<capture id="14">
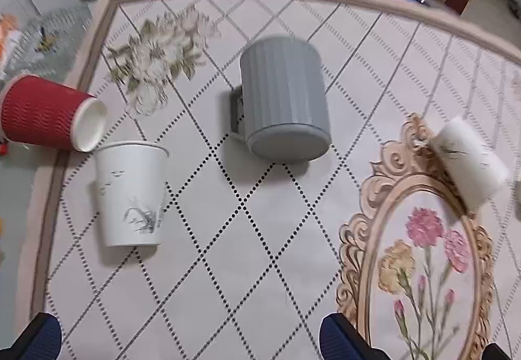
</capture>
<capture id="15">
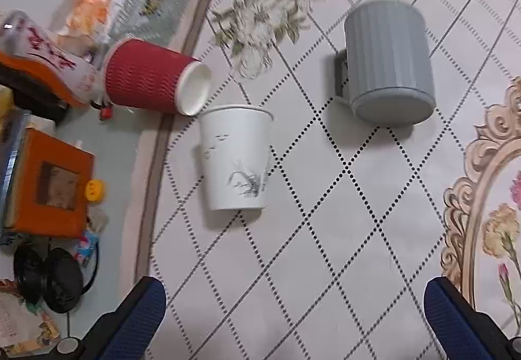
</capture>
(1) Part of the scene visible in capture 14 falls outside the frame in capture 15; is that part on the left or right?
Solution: right
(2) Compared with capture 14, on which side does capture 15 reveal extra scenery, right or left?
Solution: left
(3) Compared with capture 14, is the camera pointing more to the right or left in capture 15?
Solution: left
